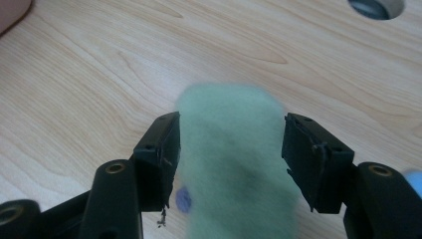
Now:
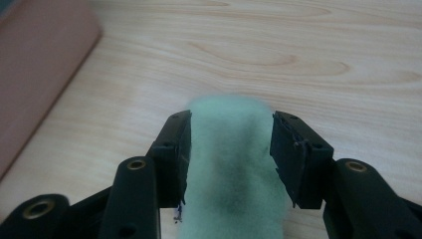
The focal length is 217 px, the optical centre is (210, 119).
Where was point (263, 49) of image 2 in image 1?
[192, 86]
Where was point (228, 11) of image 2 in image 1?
[177, 25]
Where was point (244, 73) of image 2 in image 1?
[159, 109]
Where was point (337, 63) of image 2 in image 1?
hidden
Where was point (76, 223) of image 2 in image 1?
on the gripper
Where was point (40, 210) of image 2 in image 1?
on the gripper
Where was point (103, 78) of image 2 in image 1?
[10, 66]
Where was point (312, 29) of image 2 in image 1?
[255, 78]
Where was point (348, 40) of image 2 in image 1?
[288, 105]
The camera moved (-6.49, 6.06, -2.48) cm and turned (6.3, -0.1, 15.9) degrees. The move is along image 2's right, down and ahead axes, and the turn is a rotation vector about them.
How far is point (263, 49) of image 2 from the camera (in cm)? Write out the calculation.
In image 1: (192, 86)
Lens distortion: small
Corrected for the turn = (192, 86) rotated by (-6.3, 0.1, -15.9) degrees = (188, 116)
Parallax in x = 188 - 263 = -75 px
Pixels from centre = 188 - 210 = -22 px
Depth = (focal length × move right - pixels from centre × move ahead) / parallax = (217 × (-6.49) - (-22) × (-2.48)) / (-75) = (-1408.33 - 54.56) / (-75) = -1462.89 / (-75) = 19.5 cm
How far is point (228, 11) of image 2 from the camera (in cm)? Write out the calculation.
In image 1: (177, 25)
Lens distortion: small
Corrected for the turn = (177, 25) rotated by (-6.3, 0.1, -15.9) degrees = (158, 64)
Parallax in x = 158 - 228 = -70 px
Pixels from centre = 158 - 210 = -52 px
Depth = (focal length × move right - pixels from centre × move ahead) / parallax = (217 × (-6.49) - (-52) × (-2.48)) / (-70) = (-1408.33 - 128.96) / (-70) = -1537.29 / (-70) = 22.0 cm
